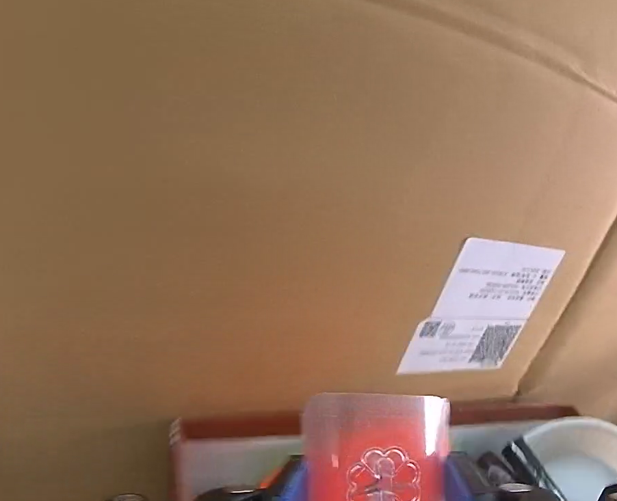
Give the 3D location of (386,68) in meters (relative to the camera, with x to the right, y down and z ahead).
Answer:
(0.027, -0.070, 0.182)

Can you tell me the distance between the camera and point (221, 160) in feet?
0.605

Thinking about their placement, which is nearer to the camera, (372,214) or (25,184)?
(25,184)

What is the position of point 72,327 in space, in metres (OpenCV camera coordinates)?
(-0.101, 0.029, 0.200)

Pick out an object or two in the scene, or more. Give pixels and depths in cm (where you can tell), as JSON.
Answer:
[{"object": "flower emblem", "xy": [376, 483]}, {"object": "brown container", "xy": [230, 429], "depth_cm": 25.6}, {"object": "white label", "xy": [484, 312], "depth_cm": 27.3}, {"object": "tall cardboard wall", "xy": [217, 156], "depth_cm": 18.3}, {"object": "white bowl", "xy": [594, 456], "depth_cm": 27.9}]

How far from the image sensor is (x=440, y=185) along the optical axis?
8.61 inches

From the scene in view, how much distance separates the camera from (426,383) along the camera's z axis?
29.3cm

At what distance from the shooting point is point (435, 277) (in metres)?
0.247

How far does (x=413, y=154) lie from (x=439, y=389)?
0.162 meters

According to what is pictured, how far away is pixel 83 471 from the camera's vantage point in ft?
0.806

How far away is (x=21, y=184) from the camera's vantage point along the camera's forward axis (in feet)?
0.536

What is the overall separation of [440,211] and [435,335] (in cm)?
7.9

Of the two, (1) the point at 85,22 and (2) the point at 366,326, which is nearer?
(1) the point at 85,22

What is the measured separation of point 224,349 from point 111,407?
2.57 inches

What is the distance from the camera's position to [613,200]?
0.256m

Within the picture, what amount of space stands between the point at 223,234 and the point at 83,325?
0.072m

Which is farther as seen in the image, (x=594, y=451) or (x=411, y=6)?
(x=594, y=451)

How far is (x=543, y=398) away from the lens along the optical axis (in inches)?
14.01
